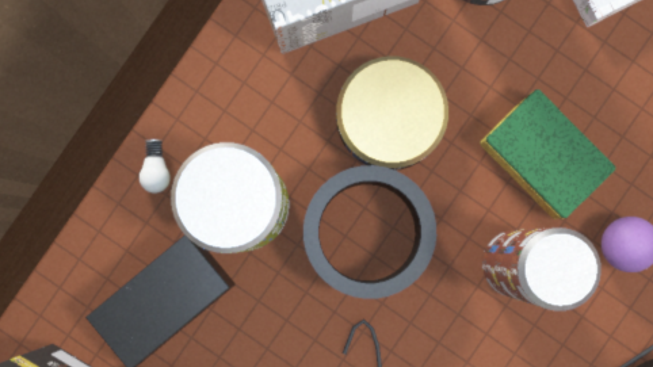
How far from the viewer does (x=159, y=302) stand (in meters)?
0.622

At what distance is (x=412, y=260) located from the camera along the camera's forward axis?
24.48 inches

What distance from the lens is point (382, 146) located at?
63.8 cm

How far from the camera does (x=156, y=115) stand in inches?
26.60

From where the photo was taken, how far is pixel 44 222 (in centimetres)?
160.3

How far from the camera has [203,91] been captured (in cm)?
67.7

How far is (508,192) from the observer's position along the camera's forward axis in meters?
0.670

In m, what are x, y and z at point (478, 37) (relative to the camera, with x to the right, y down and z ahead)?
(0.121, -0.116, 0.679)

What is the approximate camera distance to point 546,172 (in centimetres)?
64.0

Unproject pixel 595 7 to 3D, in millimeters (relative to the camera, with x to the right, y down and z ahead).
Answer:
(205, -134, 652)

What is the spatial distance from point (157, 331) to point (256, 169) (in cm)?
15.3

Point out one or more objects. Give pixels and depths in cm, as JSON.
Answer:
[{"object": "block", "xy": [160, 301], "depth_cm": 62.2}, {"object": "can", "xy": [229, 199], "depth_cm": 56.1}, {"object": "sponge", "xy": [548, 155], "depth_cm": 64.0}]
